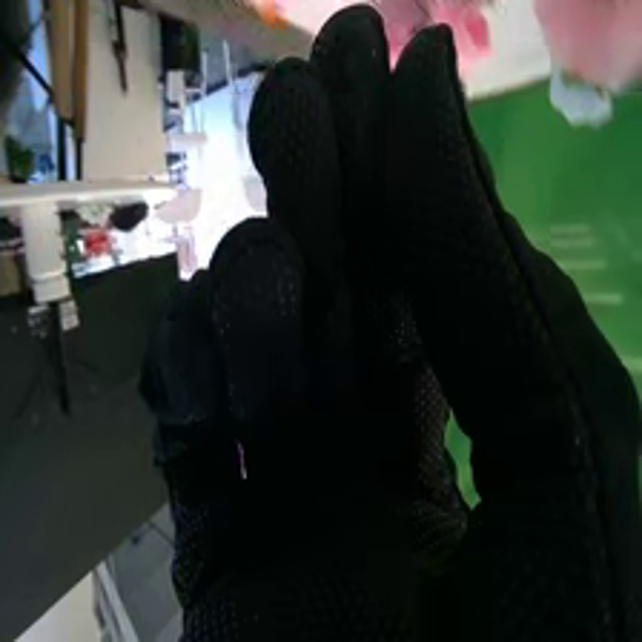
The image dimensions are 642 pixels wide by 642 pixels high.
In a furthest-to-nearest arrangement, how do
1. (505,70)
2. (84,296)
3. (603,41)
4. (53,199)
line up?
(84,296) > (53,199) > (505,70) > (603,41)

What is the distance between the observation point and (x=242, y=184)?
9.252 feet

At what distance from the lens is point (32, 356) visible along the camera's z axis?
64.6 centimetres

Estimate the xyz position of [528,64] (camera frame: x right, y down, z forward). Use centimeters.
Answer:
(18.4, -12.8, 28.8)

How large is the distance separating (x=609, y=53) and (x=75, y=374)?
89.7 cm

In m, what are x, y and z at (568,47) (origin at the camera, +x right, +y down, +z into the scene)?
(0.107, -0.066, 0.140)

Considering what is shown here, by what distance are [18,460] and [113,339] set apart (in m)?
0.211

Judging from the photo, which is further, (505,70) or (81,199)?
(81,199)

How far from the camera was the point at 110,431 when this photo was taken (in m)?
0.779

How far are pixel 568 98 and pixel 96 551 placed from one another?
99.7 centimetres

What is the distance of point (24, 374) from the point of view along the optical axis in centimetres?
63.9

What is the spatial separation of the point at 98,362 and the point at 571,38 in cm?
88.8

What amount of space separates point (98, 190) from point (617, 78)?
678mm

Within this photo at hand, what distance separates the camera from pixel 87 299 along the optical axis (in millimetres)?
725

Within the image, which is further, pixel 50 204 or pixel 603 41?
pixel 50 204

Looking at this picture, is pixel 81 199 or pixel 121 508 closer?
pixel 81 199

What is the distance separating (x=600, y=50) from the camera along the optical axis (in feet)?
0.444

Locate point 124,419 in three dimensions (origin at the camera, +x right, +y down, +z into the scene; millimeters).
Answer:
(-497, 142, 802)

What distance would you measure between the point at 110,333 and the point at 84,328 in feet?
0.177

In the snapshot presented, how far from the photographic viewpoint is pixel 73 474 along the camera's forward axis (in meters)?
0.723

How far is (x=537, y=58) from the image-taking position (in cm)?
27.3

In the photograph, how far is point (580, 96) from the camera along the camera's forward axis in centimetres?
24.1

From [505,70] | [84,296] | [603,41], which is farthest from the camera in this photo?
[84,296]
